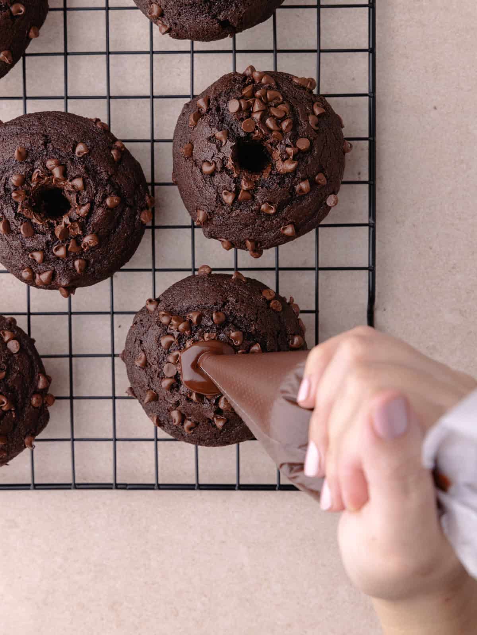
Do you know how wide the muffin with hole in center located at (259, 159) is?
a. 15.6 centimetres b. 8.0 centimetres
b
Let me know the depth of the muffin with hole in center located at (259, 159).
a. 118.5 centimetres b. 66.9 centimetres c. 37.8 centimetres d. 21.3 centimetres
c
